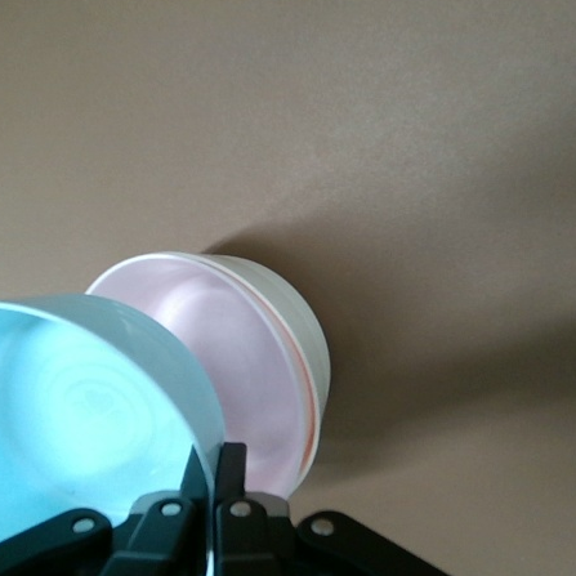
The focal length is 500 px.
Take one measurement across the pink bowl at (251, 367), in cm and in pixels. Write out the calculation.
Real span ≈ 10.0 cm
Edges: (161, 252), (317, 442)
Apparent span = √((317 - 161)² + (442 - 252)²) = 246 px
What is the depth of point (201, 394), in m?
0.150
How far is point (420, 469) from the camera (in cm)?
22.4
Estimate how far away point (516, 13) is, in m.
0.166
